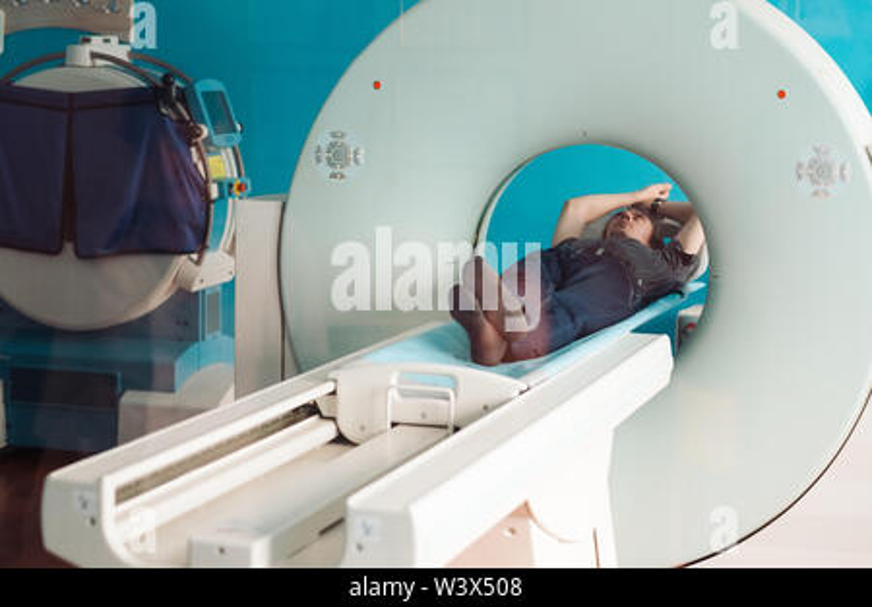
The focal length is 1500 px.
Could you estimate how far the patient lying on table near x=578, y=278 is from the camera? -> 5.0 meters.
